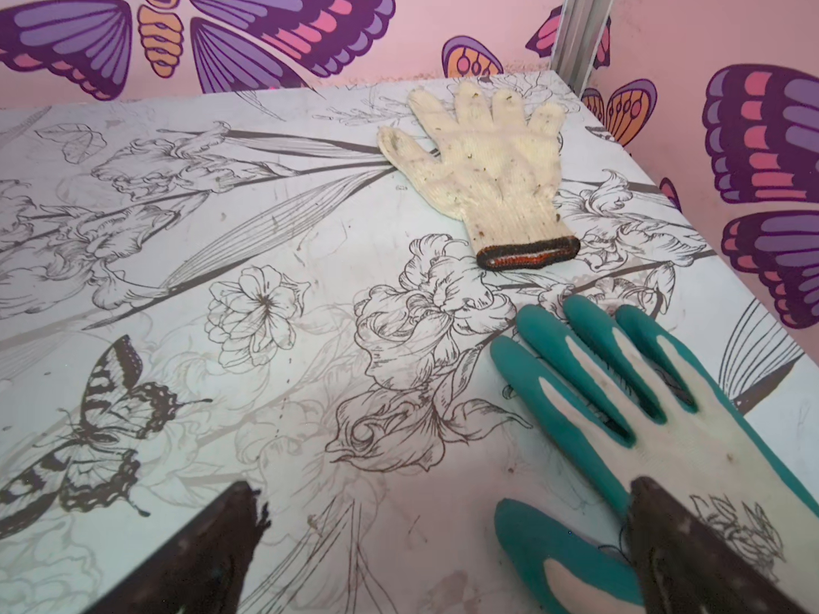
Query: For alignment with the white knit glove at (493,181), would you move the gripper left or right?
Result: right
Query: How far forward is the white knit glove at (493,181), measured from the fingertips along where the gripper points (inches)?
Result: about 8.7 inches
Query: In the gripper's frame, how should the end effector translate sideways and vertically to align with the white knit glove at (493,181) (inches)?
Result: right: 1.4 inches, then up: 1.0 inches
